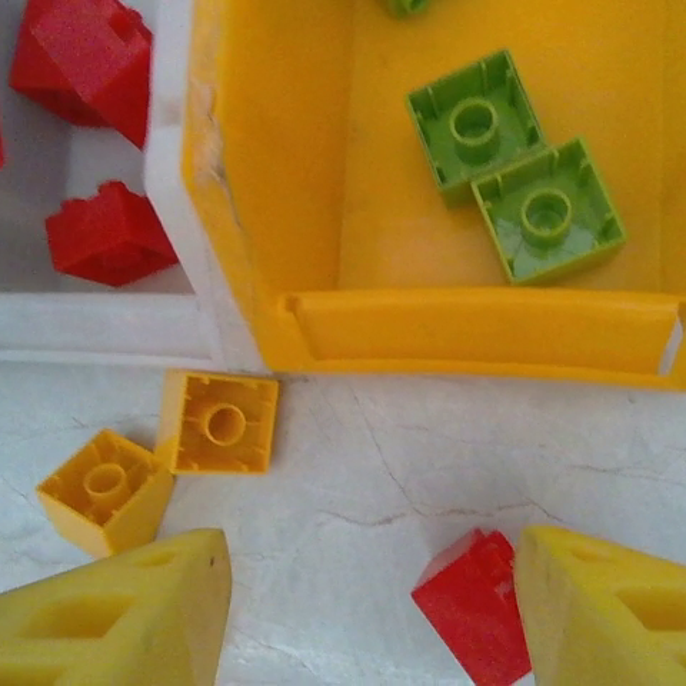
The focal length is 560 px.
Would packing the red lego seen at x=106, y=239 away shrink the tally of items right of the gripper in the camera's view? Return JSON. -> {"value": "no"}
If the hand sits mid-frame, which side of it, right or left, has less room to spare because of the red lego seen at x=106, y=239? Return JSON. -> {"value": "left"}
